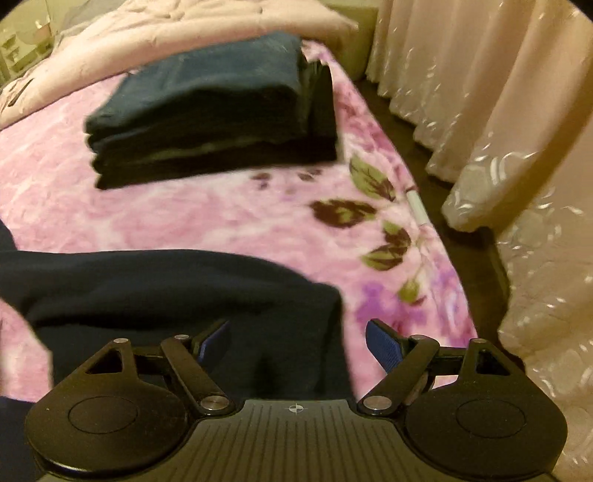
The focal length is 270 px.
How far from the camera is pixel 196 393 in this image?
0.063m

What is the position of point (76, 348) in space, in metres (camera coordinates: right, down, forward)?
(-0.167, 0.069, 0.157)

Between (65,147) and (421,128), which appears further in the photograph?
(421,128)

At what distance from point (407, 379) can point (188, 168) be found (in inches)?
12.25

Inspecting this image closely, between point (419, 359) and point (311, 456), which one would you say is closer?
point (311, 456)

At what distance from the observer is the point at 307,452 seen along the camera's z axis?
0.044m

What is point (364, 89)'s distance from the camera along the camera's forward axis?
130.3cm

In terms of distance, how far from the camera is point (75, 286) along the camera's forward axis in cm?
17.5

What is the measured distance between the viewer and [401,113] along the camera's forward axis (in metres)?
1.191

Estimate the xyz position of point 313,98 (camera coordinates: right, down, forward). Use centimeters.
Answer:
(2.3, -18.5, 28.4)

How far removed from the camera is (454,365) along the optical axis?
8.2 cm

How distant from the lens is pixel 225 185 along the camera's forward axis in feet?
0.927

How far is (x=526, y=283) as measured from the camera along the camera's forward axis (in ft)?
2.208

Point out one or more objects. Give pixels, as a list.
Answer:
- pale quilt (185,26)

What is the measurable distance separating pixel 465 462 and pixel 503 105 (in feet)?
3.061

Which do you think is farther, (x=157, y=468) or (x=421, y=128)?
(x=421, y=128)

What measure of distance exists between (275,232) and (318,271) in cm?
5.5

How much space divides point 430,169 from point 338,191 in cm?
97.5
